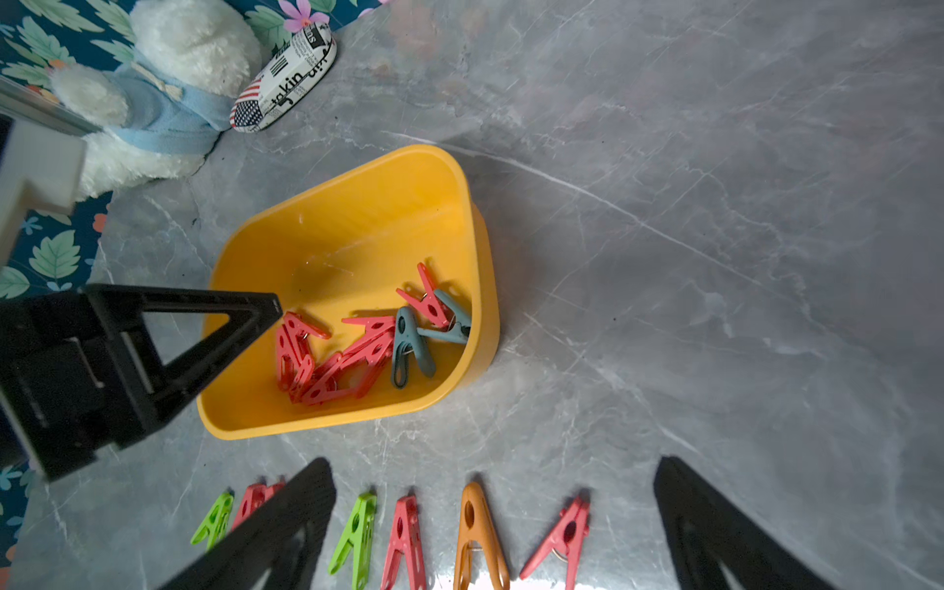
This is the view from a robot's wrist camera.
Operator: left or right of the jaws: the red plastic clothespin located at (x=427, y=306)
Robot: The red plastic clothespin located at (x=427, y=306)? left.
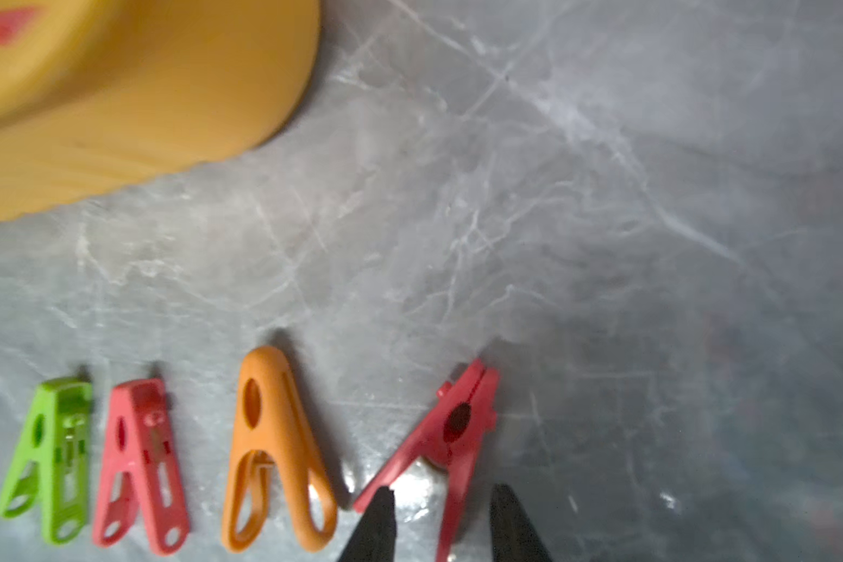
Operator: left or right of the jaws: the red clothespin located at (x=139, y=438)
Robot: The red clothespin located at (x=139, y=438)? left.
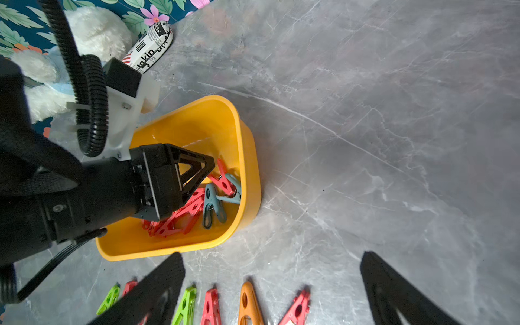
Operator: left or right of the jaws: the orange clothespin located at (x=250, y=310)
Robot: The orange clothespin located at (x=250, y=310)? left.
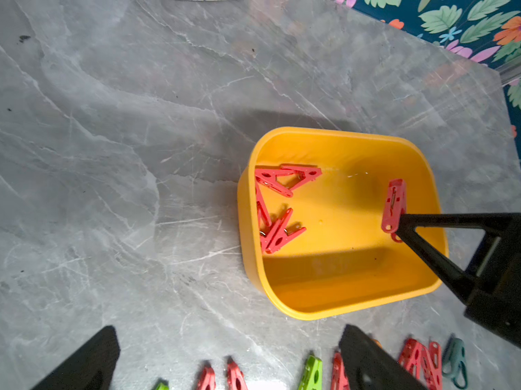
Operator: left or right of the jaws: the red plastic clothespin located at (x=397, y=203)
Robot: The red plastic clothespin located at (x=397, y=203)? right.
